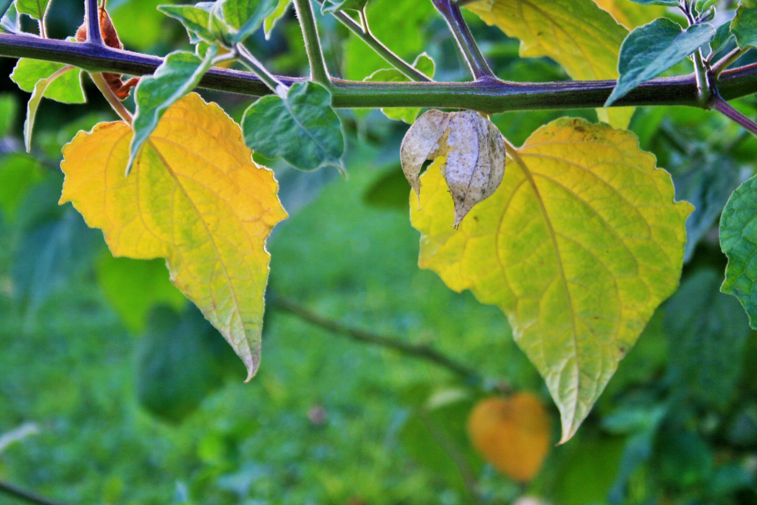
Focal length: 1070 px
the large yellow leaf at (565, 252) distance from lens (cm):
35.9
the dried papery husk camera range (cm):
31.5
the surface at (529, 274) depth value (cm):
36.3
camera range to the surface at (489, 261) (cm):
36.6
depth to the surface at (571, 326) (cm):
35.7
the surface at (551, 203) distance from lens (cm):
36.0
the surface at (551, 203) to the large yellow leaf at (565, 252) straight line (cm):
1.7
